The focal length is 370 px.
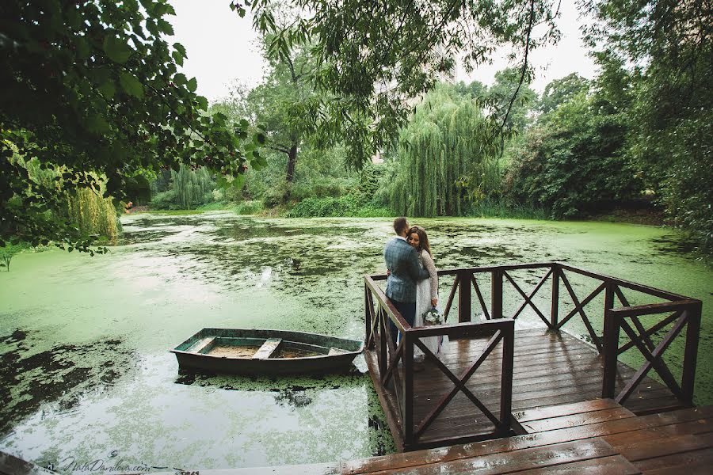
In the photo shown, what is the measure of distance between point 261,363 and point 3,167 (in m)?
2.47

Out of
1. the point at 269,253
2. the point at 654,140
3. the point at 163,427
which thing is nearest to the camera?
the point at 163,427

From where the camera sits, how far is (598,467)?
1642 mm

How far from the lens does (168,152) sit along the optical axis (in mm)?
2031

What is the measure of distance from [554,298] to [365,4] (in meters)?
3.37

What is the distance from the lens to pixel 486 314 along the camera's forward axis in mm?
3900

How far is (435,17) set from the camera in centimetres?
374

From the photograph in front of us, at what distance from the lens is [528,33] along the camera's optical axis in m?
3.26

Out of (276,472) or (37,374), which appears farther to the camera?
(37,374)

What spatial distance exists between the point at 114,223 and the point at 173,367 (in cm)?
887

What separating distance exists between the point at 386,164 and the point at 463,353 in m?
21.8

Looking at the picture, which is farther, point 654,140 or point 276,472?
point 654,140

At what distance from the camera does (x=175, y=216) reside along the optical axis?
81.3ft

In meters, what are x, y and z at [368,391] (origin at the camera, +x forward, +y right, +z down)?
(3.25, 0.11, 1.37)

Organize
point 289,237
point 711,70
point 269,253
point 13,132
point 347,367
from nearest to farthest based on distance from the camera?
point 13,132 < point 347,367 < point 711,70 < point 269,253 < point 289,237

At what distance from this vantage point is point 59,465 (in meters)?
2.41

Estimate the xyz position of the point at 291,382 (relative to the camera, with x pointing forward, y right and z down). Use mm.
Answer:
(3406, -600, 1350)

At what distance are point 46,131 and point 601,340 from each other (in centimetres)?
503

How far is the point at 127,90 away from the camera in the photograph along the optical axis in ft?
3.43

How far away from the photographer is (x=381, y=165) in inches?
915

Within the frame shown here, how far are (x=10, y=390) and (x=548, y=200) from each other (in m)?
17.5

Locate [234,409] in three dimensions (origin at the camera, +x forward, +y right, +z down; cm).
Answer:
(300, -100, 141)

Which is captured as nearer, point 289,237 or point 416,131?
point 289,237
